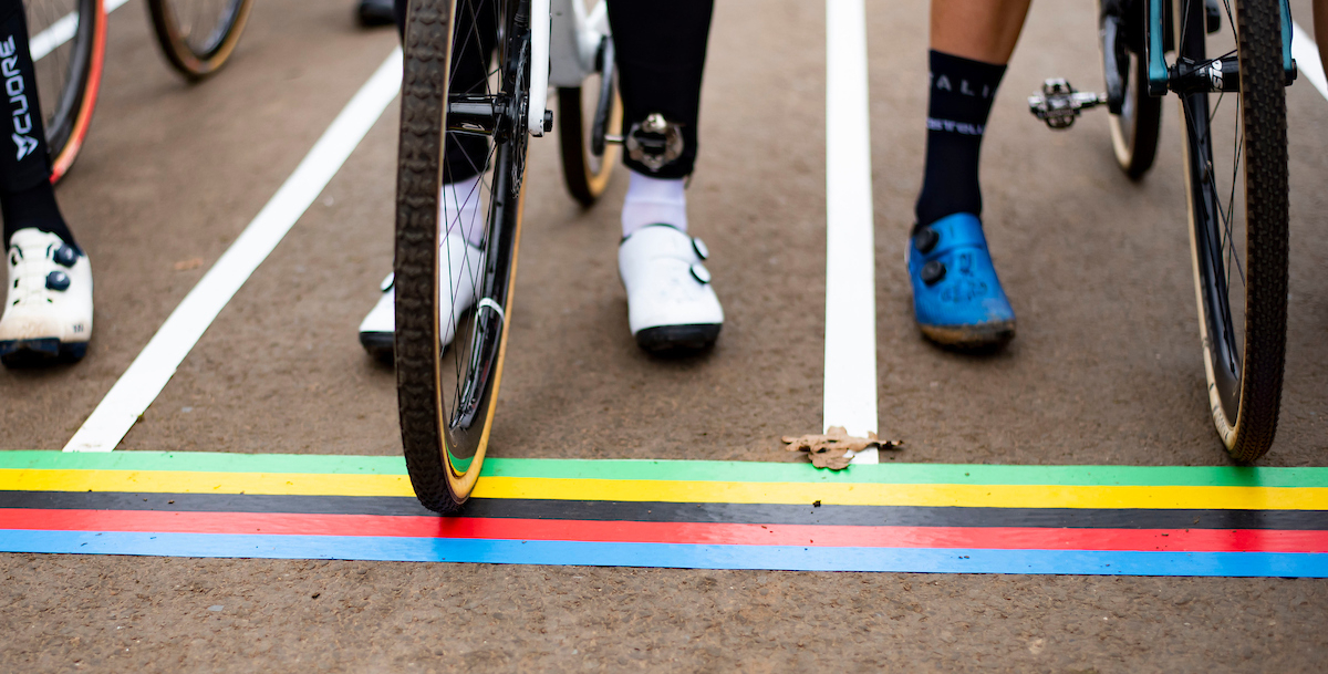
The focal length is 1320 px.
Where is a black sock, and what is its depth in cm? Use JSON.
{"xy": [955, 135], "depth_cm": 136.5}
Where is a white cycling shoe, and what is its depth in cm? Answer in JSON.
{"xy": [460, 298], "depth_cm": 132.3}
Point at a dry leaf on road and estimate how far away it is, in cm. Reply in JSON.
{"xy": [836, 446], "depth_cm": 121.2}
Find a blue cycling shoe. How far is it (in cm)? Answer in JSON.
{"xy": [957, 286], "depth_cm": 133.4}
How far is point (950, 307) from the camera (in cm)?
132.4
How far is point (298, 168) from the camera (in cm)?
170.4
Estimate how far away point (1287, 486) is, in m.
1.142
